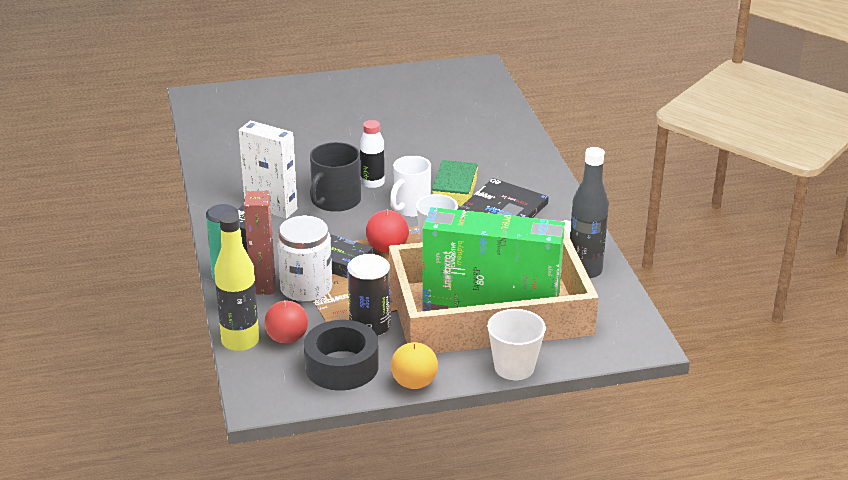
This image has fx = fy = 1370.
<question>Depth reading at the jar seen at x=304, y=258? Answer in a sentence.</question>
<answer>Relative to the camera, the jar seen at x=304, y=258 sits at a depth of 7.2 feet.</answer>
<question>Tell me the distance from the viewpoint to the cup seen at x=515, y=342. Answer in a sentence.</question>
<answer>By my estimate, the cup seen at x=515, y=342 is 7.0 feet from the camera.</answer>
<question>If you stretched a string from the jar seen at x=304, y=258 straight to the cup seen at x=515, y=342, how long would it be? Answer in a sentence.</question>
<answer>Measured in 3D, the distance from the jar seen at x=304, y=258 to the cup seen at x=515, y=342 is 1.2 feet.</answer>
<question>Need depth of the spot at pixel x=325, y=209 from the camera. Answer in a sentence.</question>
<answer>The range from the camera to the spot at pixel x=325, y=209 is 8.2 feet.</answer>
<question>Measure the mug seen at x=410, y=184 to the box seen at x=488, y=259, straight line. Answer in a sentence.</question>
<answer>The vector from the mug seen at x=410, y=184 to the box seen at x=488, y=259 has a length of 1.1 feet.</answer>
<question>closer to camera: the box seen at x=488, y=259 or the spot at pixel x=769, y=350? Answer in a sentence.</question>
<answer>For the box seen at x=488, y=259 versus the spot at pixel x=769, y=350, closer to the camera is the box seen at x=488, y=259.</answer>
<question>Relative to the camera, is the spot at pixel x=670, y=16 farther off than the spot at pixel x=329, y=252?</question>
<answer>Yes.</answer>
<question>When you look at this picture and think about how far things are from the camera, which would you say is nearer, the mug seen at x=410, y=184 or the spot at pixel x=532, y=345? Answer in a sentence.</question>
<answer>Between the spot at pixel x=532, y=345 and the mug seen at x=410, y=184, the nearer to the camera turns out to be the spot at pixel x=532, y=345.</answer>
